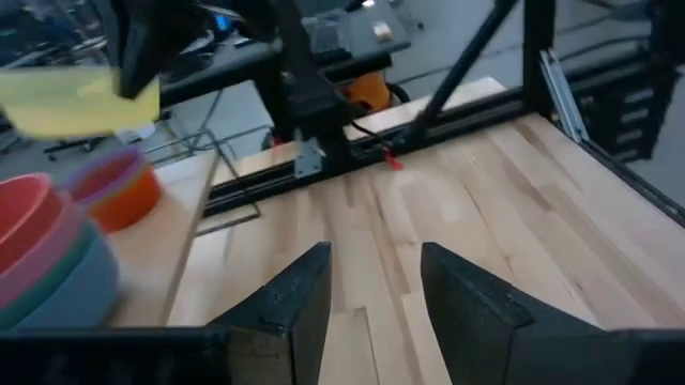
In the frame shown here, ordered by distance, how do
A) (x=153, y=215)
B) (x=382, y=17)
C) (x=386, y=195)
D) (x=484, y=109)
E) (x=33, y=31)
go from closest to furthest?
(x=153, y=215) → (x=386, y=195) → (x=484, y=109) → (x=382, y=17) → (x=33, y=31)

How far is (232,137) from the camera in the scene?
8.611 feet

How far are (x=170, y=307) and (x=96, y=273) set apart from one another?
2.73 inches

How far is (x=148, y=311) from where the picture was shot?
31.3cm

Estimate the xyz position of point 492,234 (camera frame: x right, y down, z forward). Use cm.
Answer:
(18.9, 4.9, 44.3)

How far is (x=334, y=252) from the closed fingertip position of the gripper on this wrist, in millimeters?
397

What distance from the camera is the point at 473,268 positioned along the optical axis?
0.085 m

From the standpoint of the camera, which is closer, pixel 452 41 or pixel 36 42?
pixel 452 41

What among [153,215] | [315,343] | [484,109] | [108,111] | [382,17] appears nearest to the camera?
[315,343]

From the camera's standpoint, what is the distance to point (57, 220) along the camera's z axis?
0.263m

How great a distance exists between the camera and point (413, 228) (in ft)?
1.613

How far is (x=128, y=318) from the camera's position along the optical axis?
0.314 m

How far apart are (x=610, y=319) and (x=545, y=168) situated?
23.7 centimetres

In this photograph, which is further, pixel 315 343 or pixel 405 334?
pixel 405 334

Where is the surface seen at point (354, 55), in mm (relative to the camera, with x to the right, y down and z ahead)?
(25, -373, 914)

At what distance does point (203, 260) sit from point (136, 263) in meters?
0.202

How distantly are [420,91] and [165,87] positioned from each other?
1.997m

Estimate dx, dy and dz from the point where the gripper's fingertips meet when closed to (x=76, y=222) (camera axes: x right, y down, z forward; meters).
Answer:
(-0.231, 0.003, 0.172)

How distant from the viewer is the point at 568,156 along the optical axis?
50.5 cm

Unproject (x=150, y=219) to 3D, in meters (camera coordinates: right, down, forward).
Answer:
(-0.245, 0.030, 0.433)

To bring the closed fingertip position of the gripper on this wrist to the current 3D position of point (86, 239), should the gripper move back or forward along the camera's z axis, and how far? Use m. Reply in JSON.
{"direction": "forward", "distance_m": 0.175}

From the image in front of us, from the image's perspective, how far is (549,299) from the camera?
36.0cm

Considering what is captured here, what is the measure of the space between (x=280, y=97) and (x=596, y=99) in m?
0.744

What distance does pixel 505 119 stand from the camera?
610 mm

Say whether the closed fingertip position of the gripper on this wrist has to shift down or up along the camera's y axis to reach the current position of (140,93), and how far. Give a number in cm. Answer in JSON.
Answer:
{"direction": "up", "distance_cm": 9.8}

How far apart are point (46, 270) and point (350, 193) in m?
0.414

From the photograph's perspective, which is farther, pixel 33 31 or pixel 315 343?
pixel 33 31
